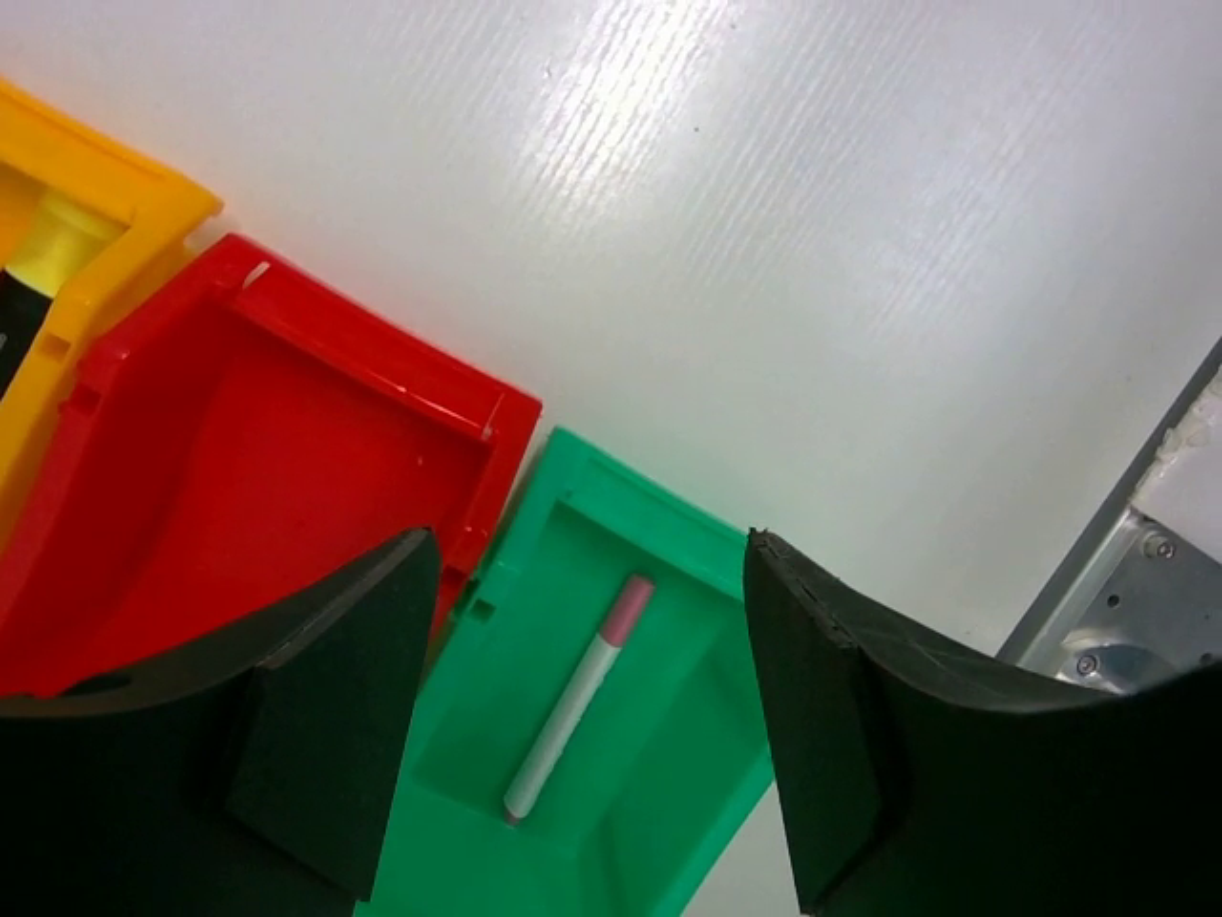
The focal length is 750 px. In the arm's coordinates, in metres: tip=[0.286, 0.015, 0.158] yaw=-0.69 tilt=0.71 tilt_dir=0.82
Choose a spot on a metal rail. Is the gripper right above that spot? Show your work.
Metal rail: at (1129, 554)
Spot straight below the gripper: (580, 457)
Gap right in the picture ≈ 0.246 m
Gap up in the picture ≈ -0.058 m
Picture right, in the arm's axes = (cos(yaw), sin(yaw)) = (cos(-0.69), sin(-0.69)) = (0.771, -0.637)
Picture up, in the arm's axes = (-sin(yaw), cos(yaw)) = (0.637, 0.771)
Move = gap right × picture right + gap up × picture up = 0.246 × (0.771, -0.637) + (-0.058) × (0.637, 0.771) = (0.153, -0.201) m
Goal = tip + move = (0.286, 0.015) + (0.153, -0.201) = (0.439, -0.186) m
Distance to move = √(0.153² + (-0.201)²) = 0.253 m
Lined up (within 0.02 m)? 0.253 ≥ 0.02, so no
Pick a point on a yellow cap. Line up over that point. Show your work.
Yellow cap: at (52, 245)
Spot straight below the gripper: (580, 457)
Gap right in the picture ≈ -0.179 m
Gap up in the picture ≈ 0.075 m
Picture right, in the arm's axes = (cos(yaw), sin(yaw)) = (cos(-0.69), sin(-0.69)) = (0.771, -0.637)
Picture up, in the arm's axes = (-sin(yaw), cos(yaw)) = (0.637, 0.771)
Move = gap right × picture right + gap up × picture up = -0.179 × (0.771, -0.637) + 0.075 × (0.637, 0.771) = (-0.090, 0.172) m
Goal = tip + move = (0.286, 0.015) + (-0.090, 0.172) = (0.196, 0.187) m
Distance to move = √((-0.090)² + 0.172²) = 0.194 m
Lined up already (within 0.02 m)? 0.194 ≥ 0.02, so no
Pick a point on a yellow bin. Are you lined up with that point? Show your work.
Yellow bin: at (115, 213)
Spot straight below the gripper: (580, 457)
Gap right in the picture ≈ -0.141 m
Gap up in the picture ≈ 0.082 m
Picture right, in the arm's axes = (cos(yaw), sin(yaw)) = (cos(-0.69), sin(-0.69)) = (0.771, -0.637)
Picture up, in the arm's axes = (-sin(yaw), cos(yaw)) = (0.637, 0.771)
Move = gap right × picture right + gap up × picture up = -0.141 × (0.771, -0.637) + 0.082 × (0.637, 0.771) = (-0.056, 0.153) m
Goal = tip + move = (0.286, 0.015) + (-0.056, 0.153) = (0.230, 0.168) m
Distance to move = √((-0.056)² + 0.153²) = 0.163 m
Lined up (within 0.02 m)? 0.163 ≥ 0.02, so no
